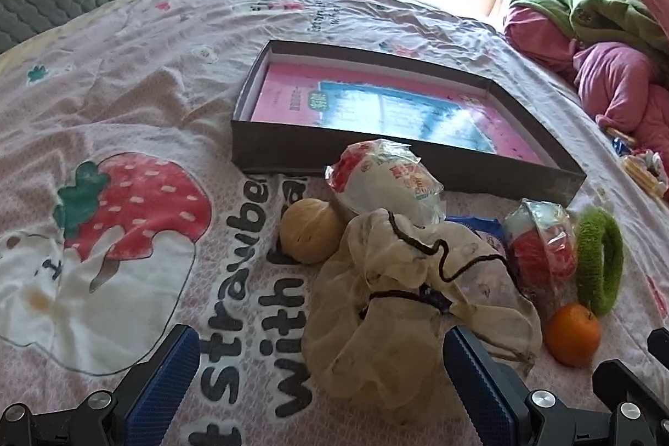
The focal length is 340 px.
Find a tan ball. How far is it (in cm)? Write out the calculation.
Position in the image: (309, 230)
Opposite edges: (307, 265), (316, 198)
Span in the image = √((316 - 307)² + (265 - 198)²) = 68 px
Actual span ≈ 3.5 cm
Distance = focal length × actual span / span in the image = 340 × 3.5 / 68 = 17.5 cm
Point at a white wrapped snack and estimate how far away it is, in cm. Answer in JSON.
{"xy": [385, 184], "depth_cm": 15.8}
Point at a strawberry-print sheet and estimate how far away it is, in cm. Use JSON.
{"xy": [111, 211], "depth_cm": 17.4}
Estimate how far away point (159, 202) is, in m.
0.179
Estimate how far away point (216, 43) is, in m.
0.371
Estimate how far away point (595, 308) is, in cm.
16.3
